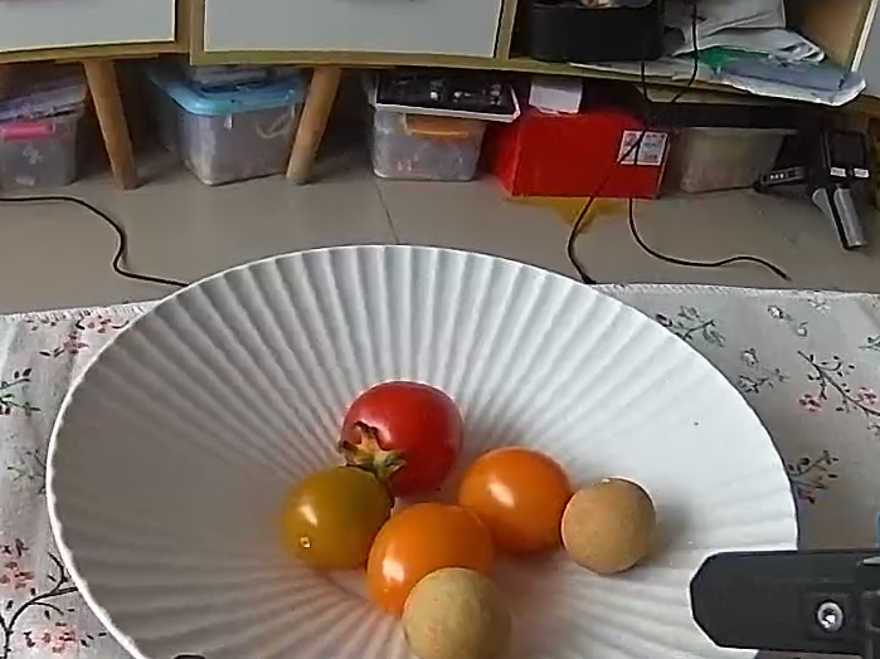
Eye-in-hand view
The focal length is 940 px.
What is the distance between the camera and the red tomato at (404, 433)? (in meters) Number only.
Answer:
0.271
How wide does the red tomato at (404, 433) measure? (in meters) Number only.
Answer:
0.035
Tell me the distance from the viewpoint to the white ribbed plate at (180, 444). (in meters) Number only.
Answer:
0.266
